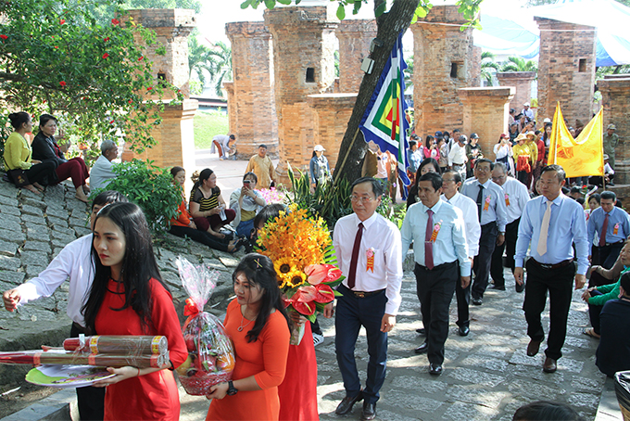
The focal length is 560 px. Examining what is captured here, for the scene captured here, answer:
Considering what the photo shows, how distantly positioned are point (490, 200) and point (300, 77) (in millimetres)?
11324

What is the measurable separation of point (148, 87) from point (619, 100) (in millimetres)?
12682

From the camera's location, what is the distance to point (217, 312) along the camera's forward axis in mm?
6293

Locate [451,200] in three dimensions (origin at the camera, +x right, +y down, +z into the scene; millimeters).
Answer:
(1460, -104, 6020)

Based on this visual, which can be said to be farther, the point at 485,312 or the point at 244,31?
the point at 244,31

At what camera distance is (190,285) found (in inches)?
112

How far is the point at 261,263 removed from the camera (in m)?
3.03

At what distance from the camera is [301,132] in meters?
17.6

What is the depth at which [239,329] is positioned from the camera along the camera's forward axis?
2.98 m

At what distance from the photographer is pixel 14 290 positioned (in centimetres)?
272

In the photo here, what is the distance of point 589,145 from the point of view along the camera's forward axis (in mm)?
10578

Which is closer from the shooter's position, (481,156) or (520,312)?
(520,312)

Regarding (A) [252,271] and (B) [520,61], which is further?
(B) [520,61]

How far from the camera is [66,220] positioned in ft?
24.2

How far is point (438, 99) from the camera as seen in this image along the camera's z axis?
67.0ft

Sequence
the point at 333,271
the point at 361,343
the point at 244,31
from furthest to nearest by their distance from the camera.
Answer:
the point at 244,31
the point at 361,343
the point at 333,271

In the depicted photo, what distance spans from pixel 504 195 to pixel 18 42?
6539mm

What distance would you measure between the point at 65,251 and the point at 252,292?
1065 millimetres

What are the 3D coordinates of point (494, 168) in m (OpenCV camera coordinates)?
(2.35, -0.55, 7.38)

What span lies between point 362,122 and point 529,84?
85.3ft

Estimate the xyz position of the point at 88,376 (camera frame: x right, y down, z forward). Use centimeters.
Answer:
(-97, 71, 242)

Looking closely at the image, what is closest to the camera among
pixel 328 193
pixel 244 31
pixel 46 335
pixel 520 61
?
pixel 46 335

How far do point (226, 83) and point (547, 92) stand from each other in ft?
46.6
